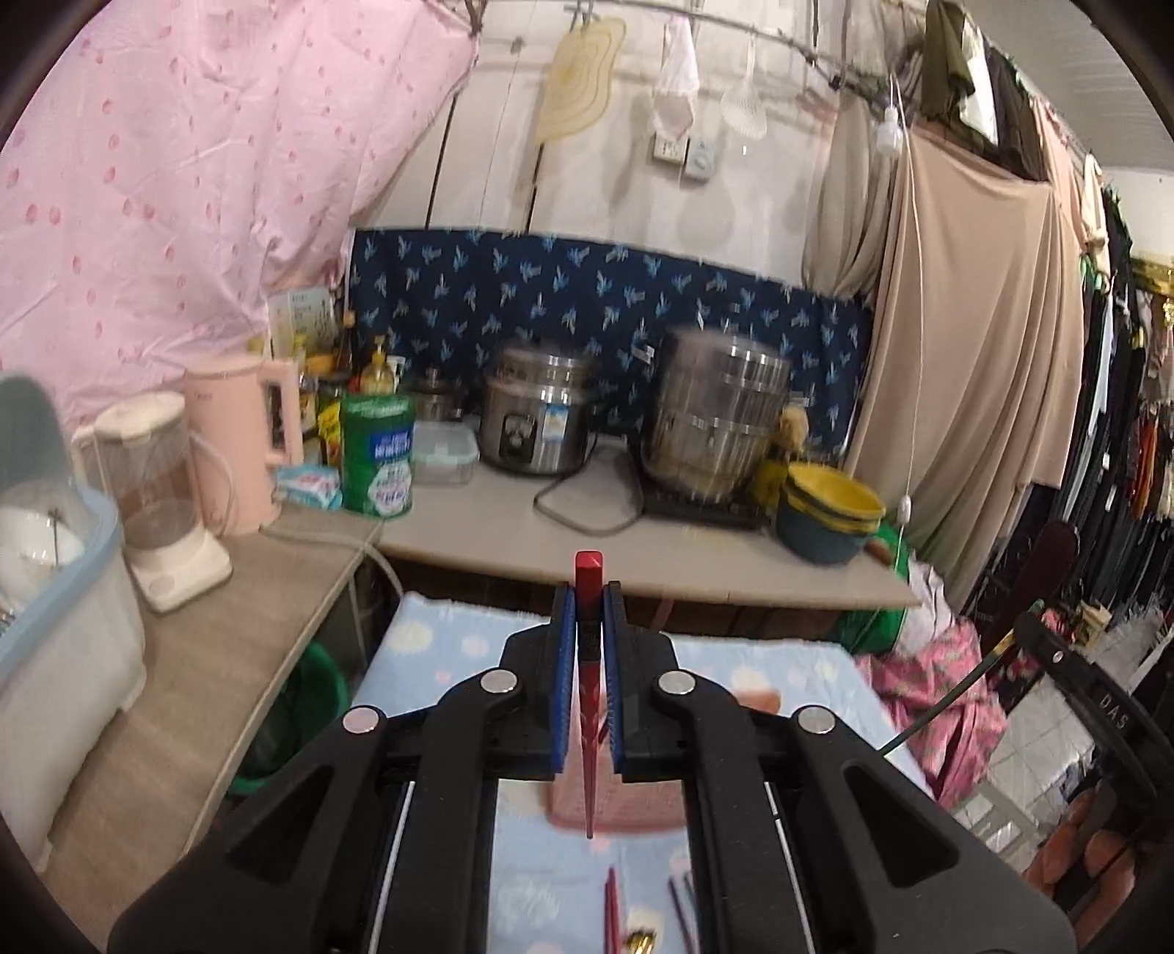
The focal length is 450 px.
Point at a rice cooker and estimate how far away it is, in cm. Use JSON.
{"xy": [541, 415], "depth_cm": 87.9}
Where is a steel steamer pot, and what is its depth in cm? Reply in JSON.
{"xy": [719, 412], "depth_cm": 80.0}
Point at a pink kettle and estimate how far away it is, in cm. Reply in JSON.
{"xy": [243, 432], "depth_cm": 47.7}
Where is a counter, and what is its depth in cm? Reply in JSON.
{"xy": [514, 536], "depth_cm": 73.5}
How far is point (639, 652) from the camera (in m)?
0.092
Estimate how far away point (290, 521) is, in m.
0.576
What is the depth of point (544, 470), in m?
0.932
